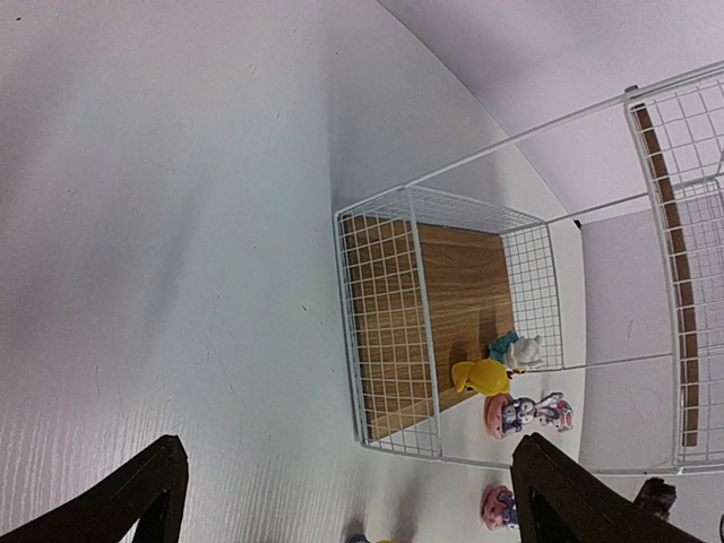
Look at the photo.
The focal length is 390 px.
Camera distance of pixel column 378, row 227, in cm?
34.4 cm.

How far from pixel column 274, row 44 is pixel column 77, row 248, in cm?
24.8 cm.

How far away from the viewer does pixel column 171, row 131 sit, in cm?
23.8 cm.

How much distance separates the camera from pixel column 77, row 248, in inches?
7.4 in.

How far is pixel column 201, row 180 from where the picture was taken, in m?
0.249 m.

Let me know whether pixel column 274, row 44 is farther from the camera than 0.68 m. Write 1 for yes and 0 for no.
0

